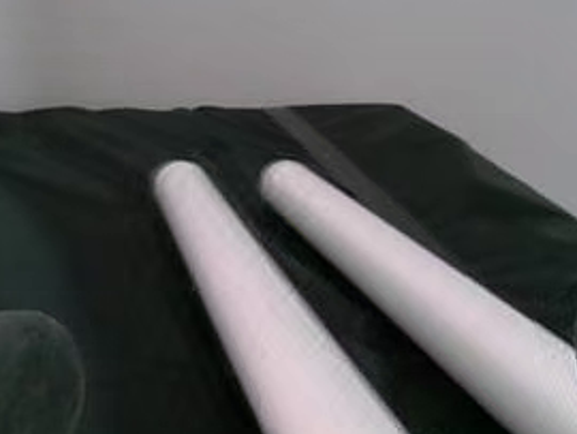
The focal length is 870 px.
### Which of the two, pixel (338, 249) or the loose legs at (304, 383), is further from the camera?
Pixel (338, 249)

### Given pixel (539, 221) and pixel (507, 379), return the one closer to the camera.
Pixel (507, 379)

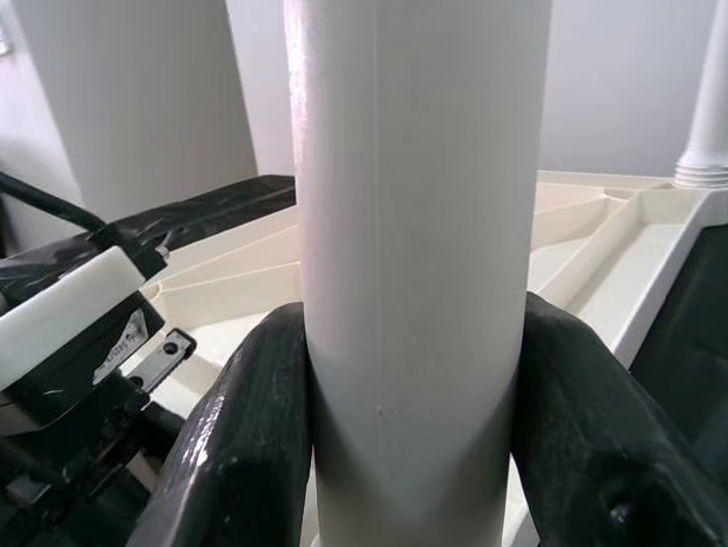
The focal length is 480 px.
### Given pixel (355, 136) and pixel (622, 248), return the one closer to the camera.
Pixel (355, 136)

